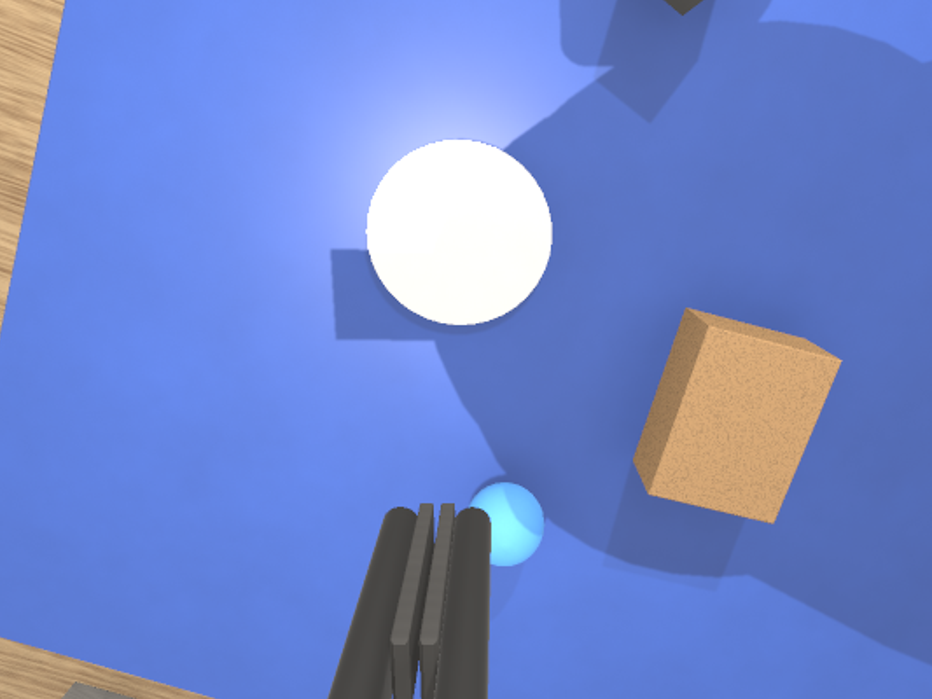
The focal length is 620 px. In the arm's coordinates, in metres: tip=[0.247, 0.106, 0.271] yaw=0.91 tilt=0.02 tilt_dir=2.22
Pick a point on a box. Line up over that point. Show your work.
Box: pixel (733, 416)
Spot straight below the gripper: (476, 281)
Offset right in the picture ≈ 0.126 m
Offset up in the picture ≈ -0.060 m
Picture right, in the arm's axes = (cos(yaw), sin(yaw)) = (cos(0.91), sin(0.91)) = (0.614, 0.790)
Picture up, in the arm's axes = (-sin(yaw), cos(yaw)) = (-0.790, 0.614)
Move = offset right × picture right + offset up × picture up = 0.126 × (0.614, 0.790) + (-0.060) × (-0.790, 0.614) = (0.125, 0.063) m
Target = tip + move = (0.247, 0.106) + (0.125, 0.063) = (0.372, 0.169) m
Distance to move = √(0.125² + 0.063²) = 0.140 m
Lined up already (within 0.02 m)? 0.140 ≥ 0.02, so no
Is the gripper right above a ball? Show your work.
Ball: pixel (511, 521)
Spot straight below the gripper: (476, 281)
Offset right in the picture ≈ 0.019 m
Offset up in the picture ≈ -0.117 m
Picture right, in the arm's axes = (cos(yaw), sin(yaw)) = (cos(0.91), sin(0.91)) = (0.614, 0.790)
Picture up, in the arm's axes = (-sin(yaw), cos(yaw)) = (-0.790, 0.614)
Move = offset right × picture right + offset up × picture up = 0.019 × (0.614, 0.790) + (-0.117) × (-0.790, 0.614) = (0.104, -0.057) m
Target = tip + move = (0.247, 0.106) + (0.104, -0.057) = (0.351, 0.049) m
Distance to move = √(0.104² + (-0.057)²) = 0.119 m
Lined up (within 0.02 m)? 0.119 ≥ 0.02, so no
